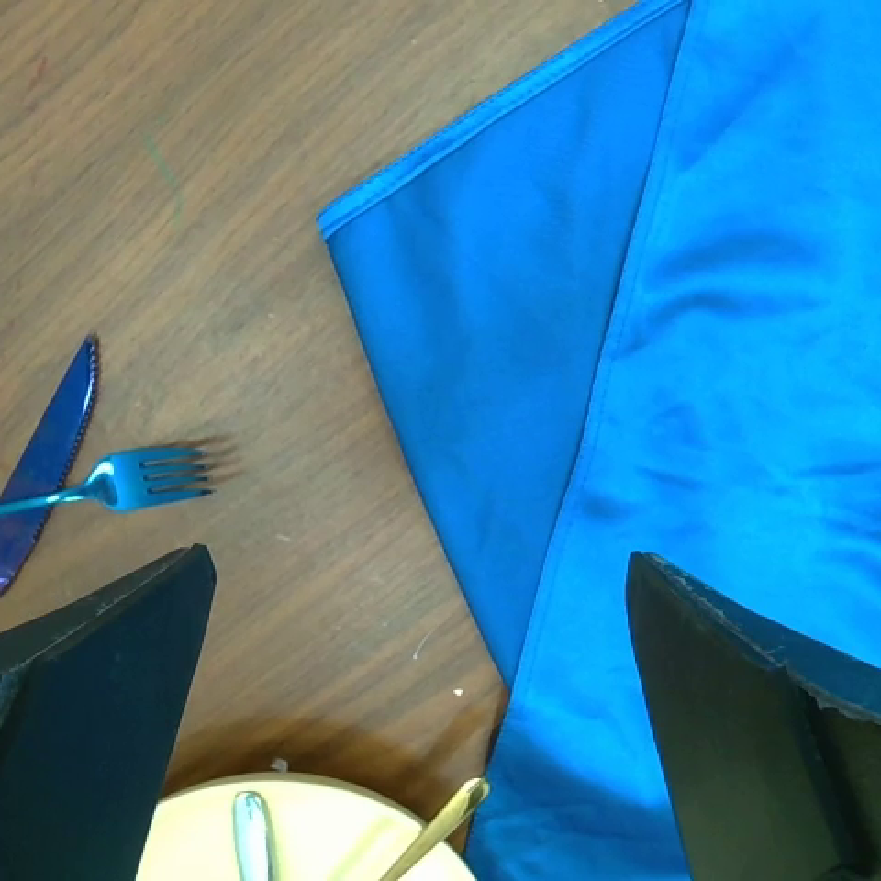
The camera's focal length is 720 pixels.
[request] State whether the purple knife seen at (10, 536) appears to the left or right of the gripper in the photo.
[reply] left
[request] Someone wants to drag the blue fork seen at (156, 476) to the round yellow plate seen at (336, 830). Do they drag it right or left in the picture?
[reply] right
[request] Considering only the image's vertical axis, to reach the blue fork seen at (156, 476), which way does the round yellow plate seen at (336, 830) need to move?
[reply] up
